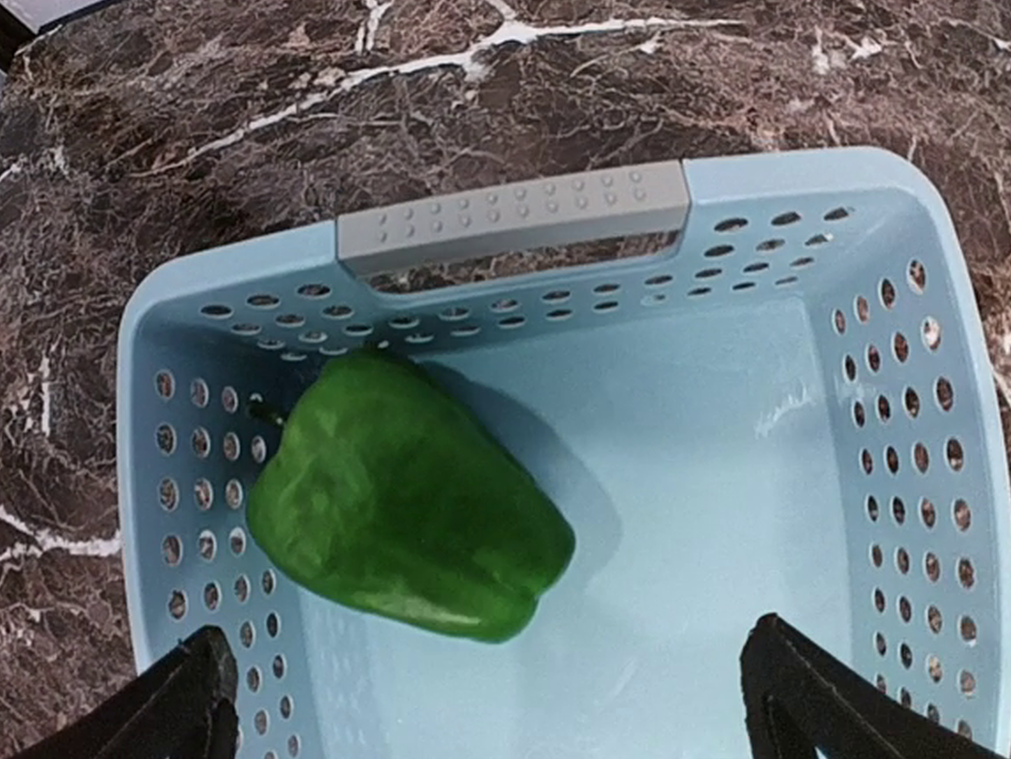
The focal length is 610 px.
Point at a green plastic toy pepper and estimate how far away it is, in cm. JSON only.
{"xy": [404, 518], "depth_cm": 14.0}
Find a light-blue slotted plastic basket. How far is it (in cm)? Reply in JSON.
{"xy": [916, 447], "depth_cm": 13.1}
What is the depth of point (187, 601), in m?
0.139
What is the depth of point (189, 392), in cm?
15.9
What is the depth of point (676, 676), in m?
0.172
